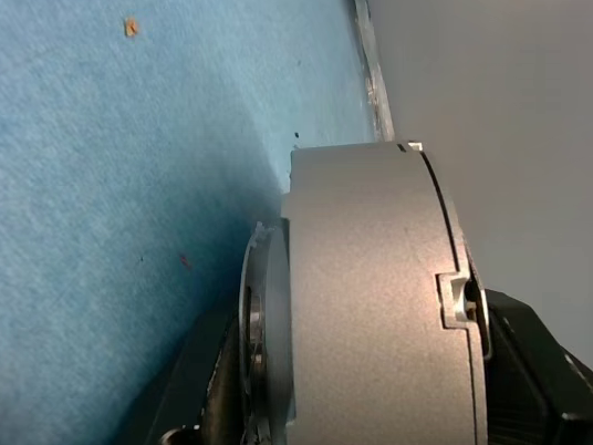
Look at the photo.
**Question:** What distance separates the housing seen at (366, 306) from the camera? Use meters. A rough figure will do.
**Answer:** Around 0.07 meters.

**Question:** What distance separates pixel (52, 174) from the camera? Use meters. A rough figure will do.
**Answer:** Around 0.07 meters.

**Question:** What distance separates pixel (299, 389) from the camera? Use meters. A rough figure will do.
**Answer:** Around 0.06 meters.

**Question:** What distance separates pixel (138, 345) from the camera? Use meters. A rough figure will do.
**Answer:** Around 0.08 meters.

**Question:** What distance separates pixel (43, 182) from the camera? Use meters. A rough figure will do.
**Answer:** Around 0.07 meters.

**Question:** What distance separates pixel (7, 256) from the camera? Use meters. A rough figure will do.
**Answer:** Around 0.06 meters.

